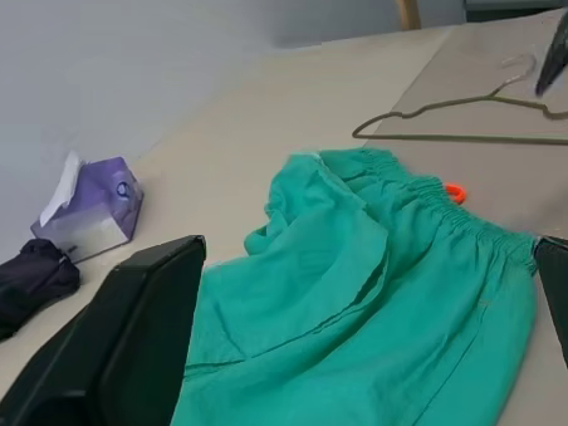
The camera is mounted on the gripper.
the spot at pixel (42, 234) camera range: 57.4 centimeters.
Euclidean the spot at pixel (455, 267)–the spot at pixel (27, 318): 44.4 centimeters.
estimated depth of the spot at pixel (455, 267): 33.6 centimeters.
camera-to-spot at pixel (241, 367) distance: 33.3 centimeters.
